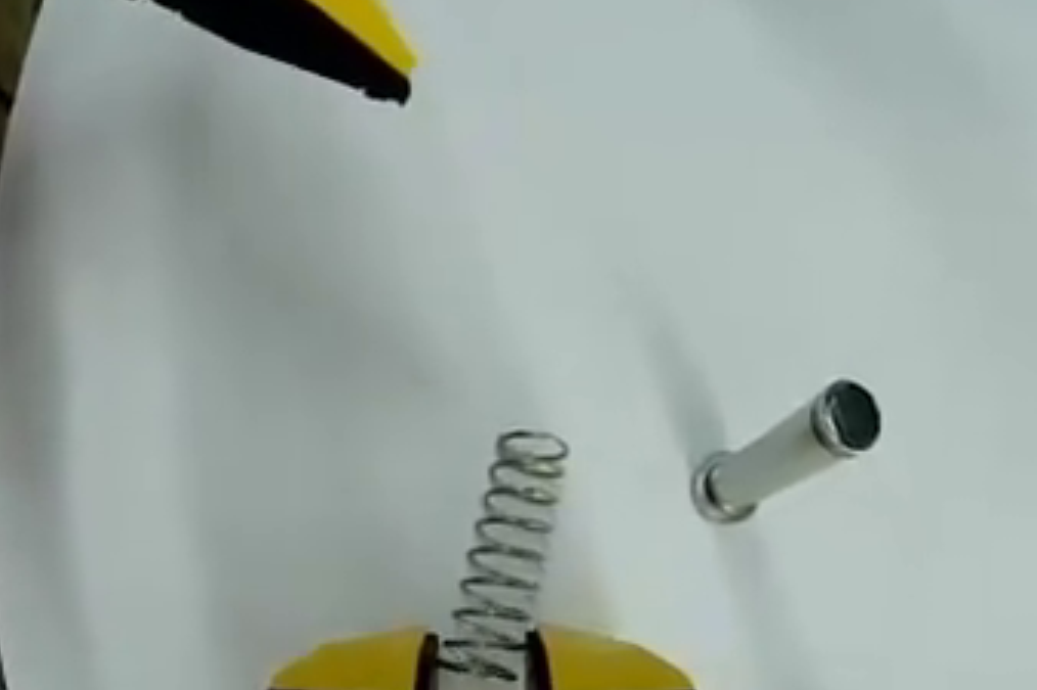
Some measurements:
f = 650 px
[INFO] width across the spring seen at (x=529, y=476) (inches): 0.6
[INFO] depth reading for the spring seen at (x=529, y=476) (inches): 5.4
